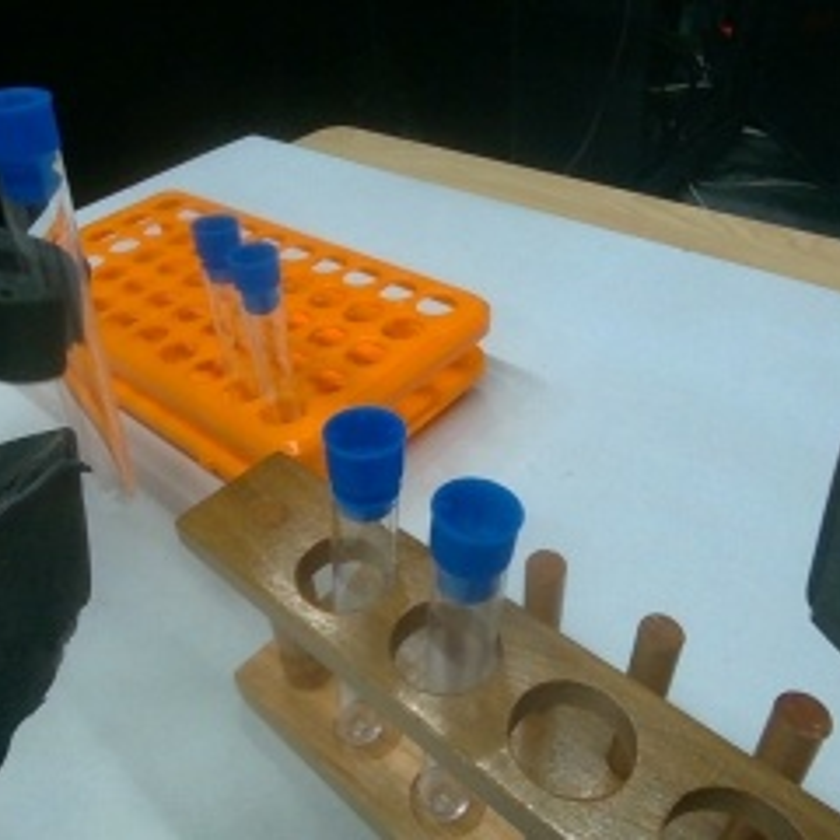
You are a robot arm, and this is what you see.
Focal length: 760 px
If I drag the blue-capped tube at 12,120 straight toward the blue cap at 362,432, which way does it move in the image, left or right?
right
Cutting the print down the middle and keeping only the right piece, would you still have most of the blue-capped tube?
no
